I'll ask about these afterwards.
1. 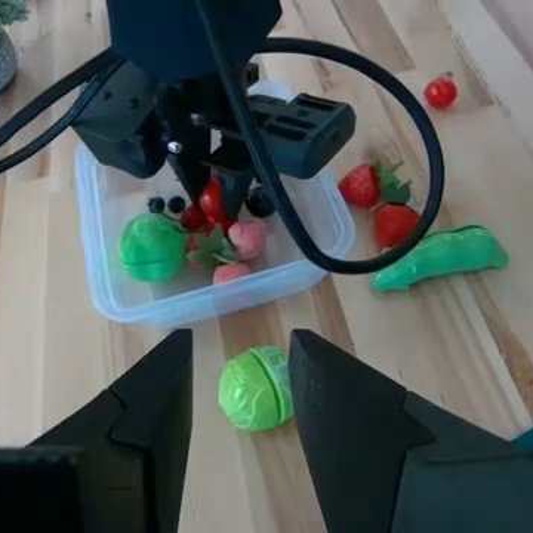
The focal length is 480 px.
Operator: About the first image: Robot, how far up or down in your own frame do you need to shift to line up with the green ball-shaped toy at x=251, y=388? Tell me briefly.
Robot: Offset is 11.0 centimetres down.
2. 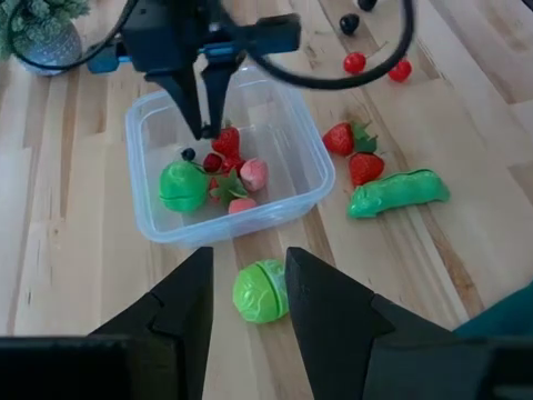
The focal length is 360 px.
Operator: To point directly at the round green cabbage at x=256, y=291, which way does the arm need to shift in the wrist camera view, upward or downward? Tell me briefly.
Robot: It has to go down to point at the round green cabbage at x=256, y=291.
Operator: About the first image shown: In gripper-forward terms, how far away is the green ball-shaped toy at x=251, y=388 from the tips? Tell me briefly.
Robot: Around 15.2 centimetres to go.
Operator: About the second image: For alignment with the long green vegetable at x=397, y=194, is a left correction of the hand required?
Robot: No.
